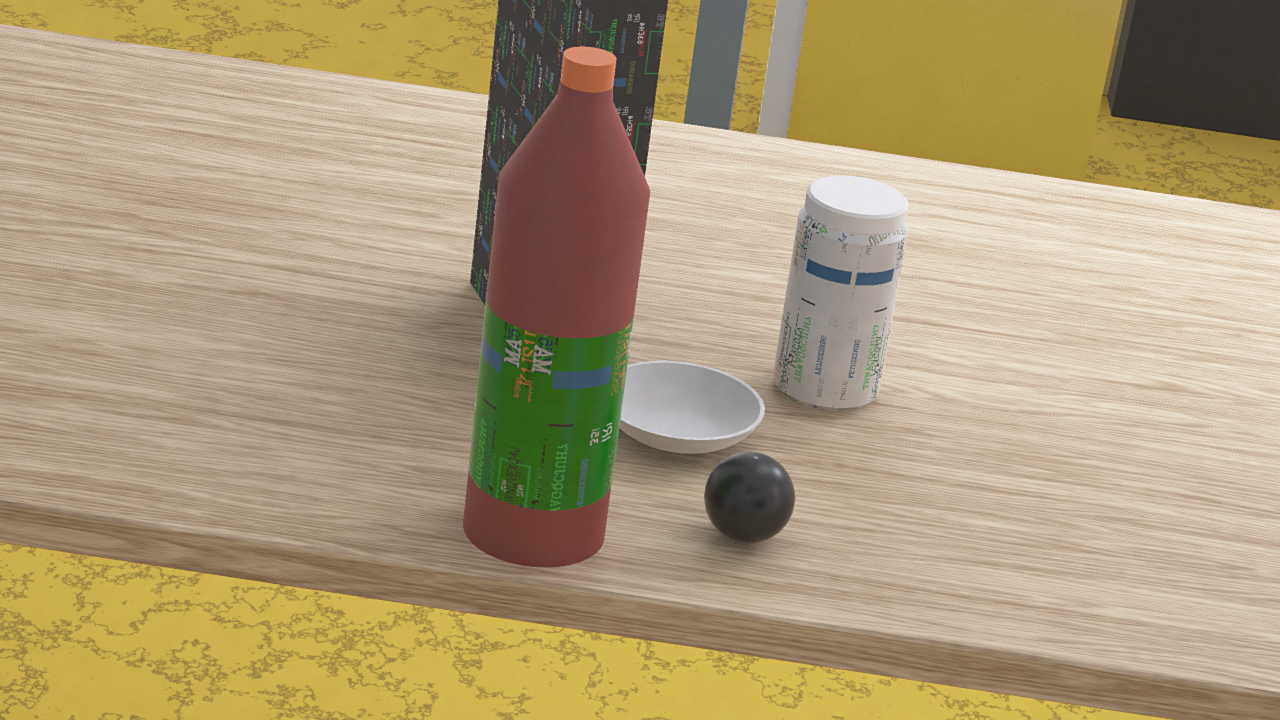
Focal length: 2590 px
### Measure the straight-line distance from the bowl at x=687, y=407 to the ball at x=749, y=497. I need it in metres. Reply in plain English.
Straight line: 0.19 m.

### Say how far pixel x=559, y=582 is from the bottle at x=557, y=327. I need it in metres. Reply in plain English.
My estimate is 0.16 m.

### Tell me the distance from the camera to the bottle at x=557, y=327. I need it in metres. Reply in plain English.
1.49 m or so.

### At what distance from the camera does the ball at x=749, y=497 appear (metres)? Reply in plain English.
It's 1.58 m away.

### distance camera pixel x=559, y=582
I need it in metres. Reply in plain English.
About 1.54 m from the camera.

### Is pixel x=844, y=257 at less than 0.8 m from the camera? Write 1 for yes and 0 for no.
0

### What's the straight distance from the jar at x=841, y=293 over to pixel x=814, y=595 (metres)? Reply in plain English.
Straight line: 0.26 m.

